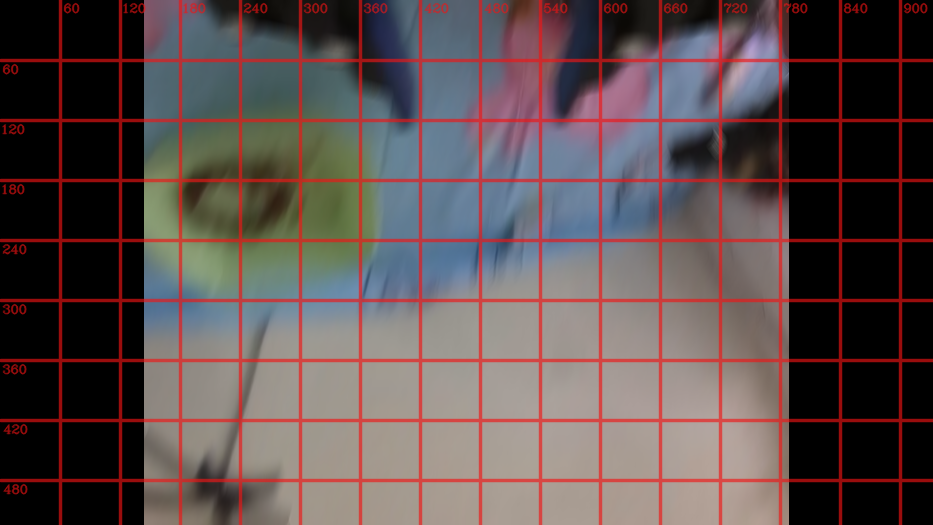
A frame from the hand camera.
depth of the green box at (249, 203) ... 9.5 in
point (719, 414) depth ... 20.3 in
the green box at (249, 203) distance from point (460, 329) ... 12.3 in
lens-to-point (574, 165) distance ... 15.2 in
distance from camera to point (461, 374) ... 17.3 in
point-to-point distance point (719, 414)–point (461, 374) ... 21.3 in
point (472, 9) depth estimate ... 6.7 in
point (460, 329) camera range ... 18.5 in
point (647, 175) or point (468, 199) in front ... point (468, 199)
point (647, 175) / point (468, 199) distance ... 12.4 in
